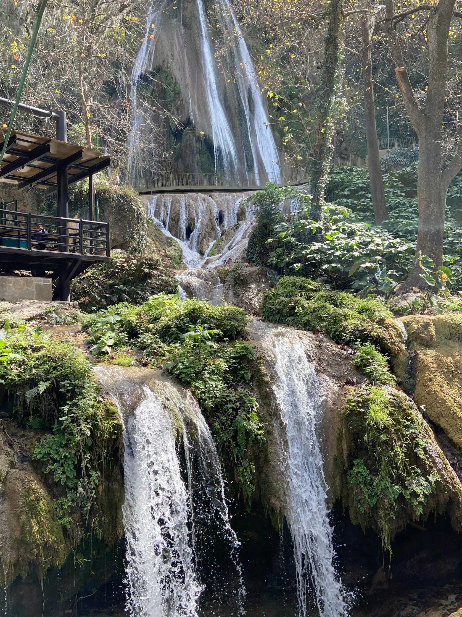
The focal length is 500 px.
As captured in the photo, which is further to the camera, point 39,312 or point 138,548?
point 39,312

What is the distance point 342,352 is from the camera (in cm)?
850

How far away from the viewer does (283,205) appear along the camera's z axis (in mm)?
15889

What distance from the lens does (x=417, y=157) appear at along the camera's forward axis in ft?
73.1

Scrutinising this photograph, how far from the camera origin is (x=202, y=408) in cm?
704

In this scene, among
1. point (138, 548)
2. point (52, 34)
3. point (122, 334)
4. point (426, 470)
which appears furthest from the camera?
point (52, 34)

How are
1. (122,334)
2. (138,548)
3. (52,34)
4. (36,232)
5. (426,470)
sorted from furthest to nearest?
(52,34) > (36,232) > (122,334) > (426,470) > (138,548)

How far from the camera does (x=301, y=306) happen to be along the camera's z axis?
9889 millimetres

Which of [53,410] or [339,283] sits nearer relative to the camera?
[53,410]

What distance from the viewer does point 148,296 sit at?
41.8ft

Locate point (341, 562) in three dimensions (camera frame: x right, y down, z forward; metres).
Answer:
(1.51, 3.47, 7.04)

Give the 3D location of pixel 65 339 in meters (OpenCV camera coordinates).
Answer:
(-2.80, 0.52, 8.36)

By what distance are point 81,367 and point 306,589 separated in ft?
13.5

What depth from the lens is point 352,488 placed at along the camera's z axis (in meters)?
6.95

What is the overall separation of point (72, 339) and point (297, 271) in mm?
6578

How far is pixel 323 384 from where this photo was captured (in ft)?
25.6

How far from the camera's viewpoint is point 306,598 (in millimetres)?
6689

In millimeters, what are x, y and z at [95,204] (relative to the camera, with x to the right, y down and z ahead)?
(-4214, -3223, 15343)

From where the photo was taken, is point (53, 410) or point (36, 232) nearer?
point (53, 410)

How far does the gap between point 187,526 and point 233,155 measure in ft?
74.6

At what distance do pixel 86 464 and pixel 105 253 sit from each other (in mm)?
7851

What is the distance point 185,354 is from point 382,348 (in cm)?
341

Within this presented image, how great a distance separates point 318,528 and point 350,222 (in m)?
11.5
